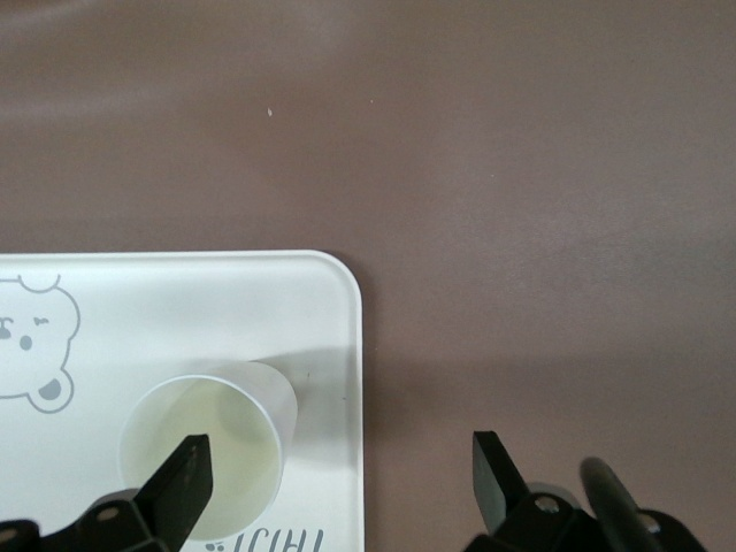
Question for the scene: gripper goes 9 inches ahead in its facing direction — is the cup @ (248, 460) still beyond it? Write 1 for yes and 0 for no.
0

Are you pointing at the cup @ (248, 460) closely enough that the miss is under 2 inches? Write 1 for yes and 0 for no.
0

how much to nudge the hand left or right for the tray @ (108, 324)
Left by 6.2 inches.

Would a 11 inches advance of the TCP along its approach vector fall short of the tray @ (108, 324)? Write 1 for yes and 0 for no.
0

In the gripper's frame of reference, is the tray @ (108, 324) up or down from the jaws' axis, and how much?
Up by 0.6 inches.

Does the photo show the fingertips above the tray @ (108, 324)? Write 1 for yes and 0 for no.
0.

